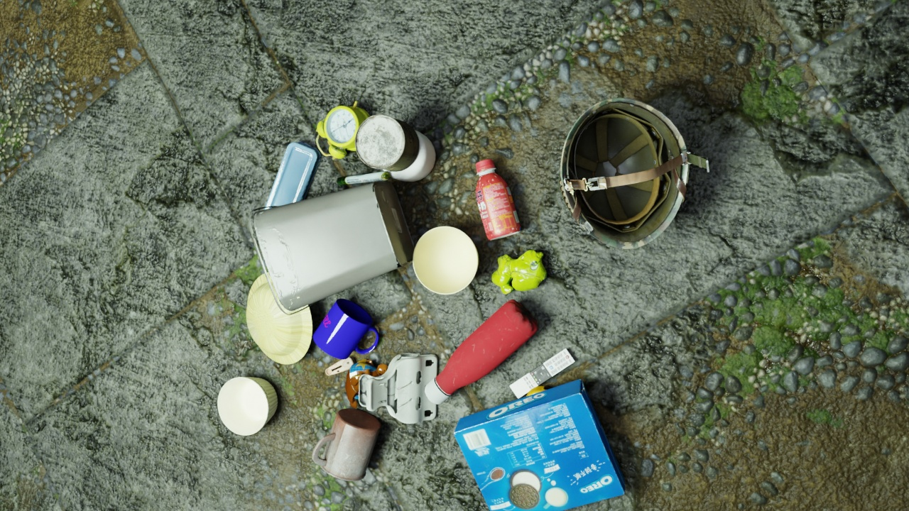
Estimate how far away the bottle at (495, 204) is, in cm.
114.0
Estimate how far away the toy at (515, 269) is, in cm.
114.5
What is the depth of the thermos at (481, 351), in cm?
115.3
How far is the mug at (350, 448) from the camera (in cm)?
121.3
